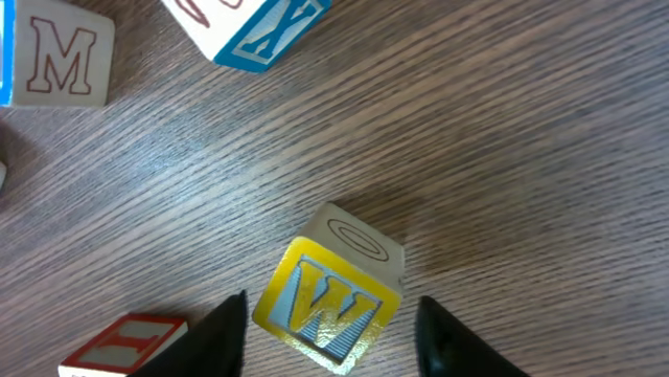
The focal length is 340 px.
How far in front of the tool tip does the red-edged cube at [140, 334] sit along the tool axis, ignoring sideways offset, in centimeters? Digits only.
1.9
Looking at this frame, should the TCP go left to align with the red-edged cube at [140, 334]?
Yes.
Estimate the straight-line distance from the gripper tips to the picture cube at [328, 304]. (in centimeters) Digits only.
1.3
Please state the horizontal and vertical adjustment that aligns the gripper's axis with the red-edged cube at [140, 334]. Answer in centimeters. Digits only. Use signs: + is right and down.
-7.1, 3.1
